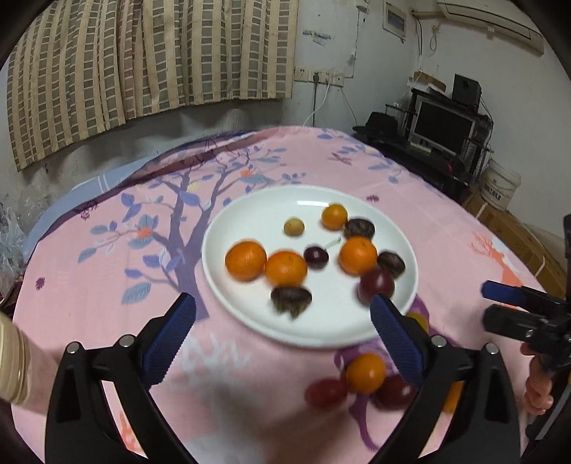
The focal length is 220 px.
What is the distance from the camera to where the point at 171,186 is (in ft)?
1.222

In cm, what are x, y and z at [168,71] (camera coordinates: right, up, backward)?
(-43.6, 62.7, -58.0)

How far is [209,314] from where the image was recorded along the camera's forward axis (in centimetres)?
20.2

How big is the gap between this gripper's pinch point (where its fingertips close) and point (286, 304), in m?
0.066

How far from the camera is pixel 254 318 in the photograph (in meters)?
0.191

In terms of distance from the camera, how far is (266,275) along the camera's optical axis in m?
0.214

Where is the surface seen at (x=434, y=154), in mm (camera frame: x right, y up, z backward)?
(875, 463, -979)

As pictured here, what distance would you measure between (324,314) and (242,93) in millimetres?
887

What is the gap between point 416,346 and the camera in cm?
6.3

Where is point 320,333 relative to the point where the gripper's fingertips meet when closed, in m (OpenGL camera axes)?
(0.035, -0.057, -0.056)

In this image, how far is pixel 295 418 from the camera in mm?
133

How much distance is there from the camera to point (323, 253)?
0.799ft

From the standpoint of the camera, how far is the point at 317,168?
480 mm

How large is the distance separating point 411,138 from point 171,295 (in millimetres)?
1711

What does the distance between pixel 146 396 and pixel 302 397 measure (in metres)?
0.151

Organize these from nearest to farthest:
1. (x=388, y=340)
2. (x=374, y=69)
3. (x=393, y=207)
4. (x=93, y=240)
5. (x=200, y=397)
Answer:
(x=388, y=340)
(x=200, y=397)
(x=93, y=240)
(x=393, y=207)
(x=374, y=69)

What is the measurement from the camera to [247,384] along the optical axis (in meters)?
0.154

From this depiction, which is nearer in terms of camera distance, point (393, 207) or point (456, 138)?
point (393, 207)

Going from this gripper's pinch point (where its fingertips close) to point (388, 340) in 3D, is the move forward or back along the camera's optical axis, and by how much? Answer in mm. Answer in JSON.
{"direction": "back", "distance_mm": 46}

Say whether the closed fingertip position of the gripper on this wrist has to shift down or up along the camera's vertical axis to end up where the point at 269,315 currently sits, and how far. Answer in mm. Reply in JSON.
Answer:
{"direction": "down", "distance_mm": 43}

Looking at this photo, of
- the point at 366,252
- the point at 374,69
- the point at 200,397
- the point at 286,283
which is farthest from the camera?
the point at 374,69

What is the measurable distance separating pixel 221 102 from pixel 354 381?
1.094m

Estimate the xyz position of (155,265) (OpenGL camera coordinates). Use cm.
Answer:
(-16.1, -3.8, -24.4)

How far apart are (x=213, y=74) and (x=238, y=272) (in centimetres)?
88.1

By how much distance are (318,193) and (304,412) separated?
299mm

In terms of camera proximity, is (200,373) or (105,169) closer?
(200,373)

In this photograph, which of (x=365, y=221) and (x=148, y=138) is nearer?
(x=365, y=221)
